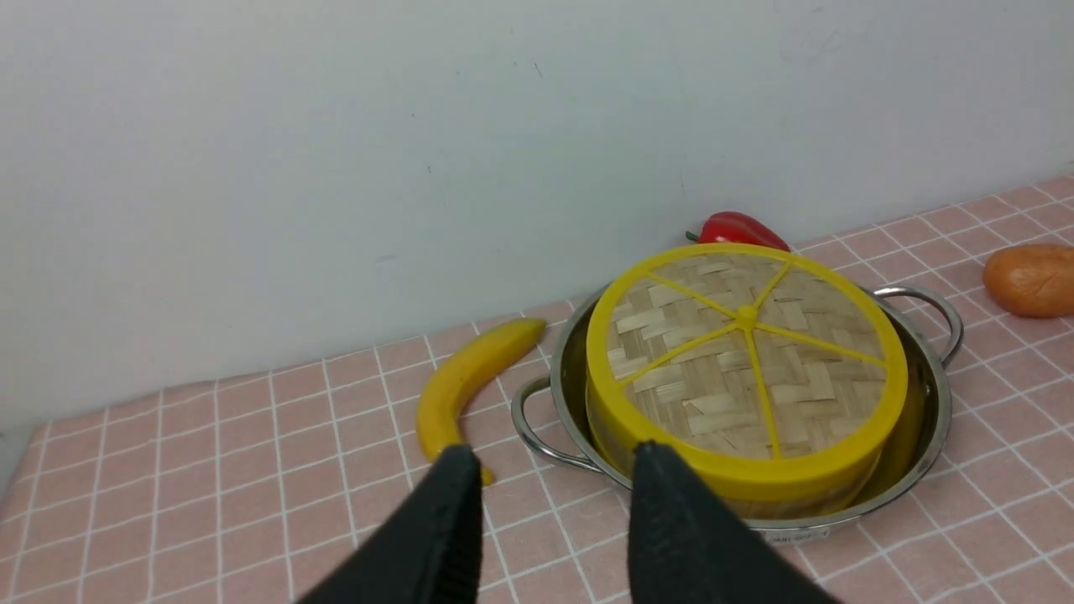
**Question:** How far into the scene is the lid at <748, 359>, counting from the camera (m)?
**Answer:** ~0.513 metres

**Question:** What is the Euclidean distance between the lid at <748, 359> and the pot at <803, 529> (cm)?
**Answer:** ~11.4 centimetres

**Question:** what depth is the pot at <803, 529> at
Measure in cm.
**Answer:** ~46.1 centimetres

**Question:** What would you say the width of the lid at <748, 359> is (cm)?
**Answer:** ~21.5 centimetres

